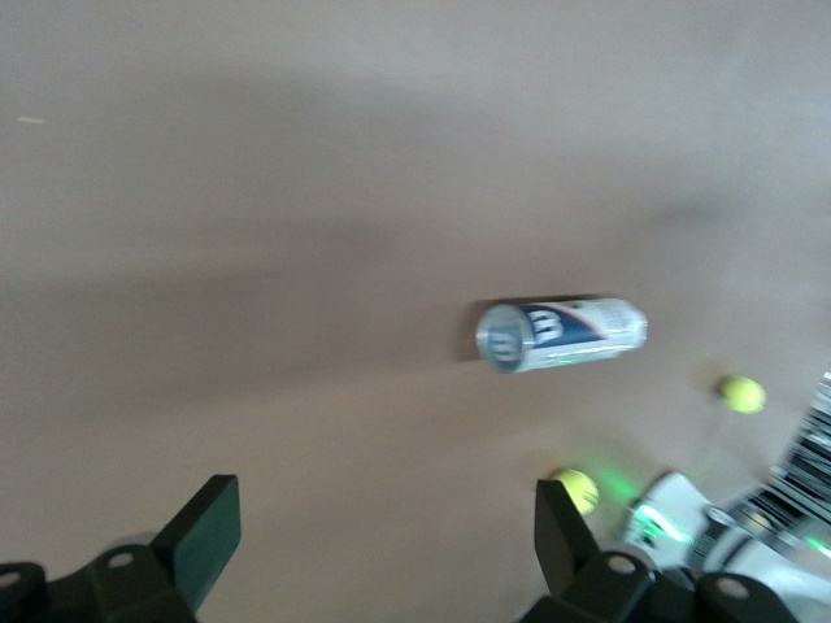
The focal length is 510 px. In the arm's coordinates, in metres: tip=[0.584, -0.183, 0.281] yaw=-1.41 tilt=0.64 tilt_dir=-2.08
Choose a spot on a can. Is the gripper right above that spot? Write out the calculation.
Can: at (533, 336)
Going straight down, the gripper lands at: (214, 256)
Gap right in the picture ≈ 0.298 m
Gap up in the picture ≈ -0.138 m
Picture right, in the arm's axes = (cos(yaw), sin(yaw)) = (cos(-1.41), sin(-1.41)) = (0.160, -0.987)
Picture up, in the arm's axes = (-sin(yaw), cos(yaw)) = (0.987, 0.160)
Move = gap right · picture right + gap up · picture up = 0.298 · (0.160, -0.987) + (-0.138) · (0.987, 0.160) = (-0.089, -0.316) m
Goal = tip + move = (0.584, -0.183) + (-0.089, -0.316) = (0.495, -0.499) m
Distance to move = √((-0.089)² + (-0.316)²) = 0.328 m
Lined up (within 0.02 m)? 0.328 ≥ 0.02, so no
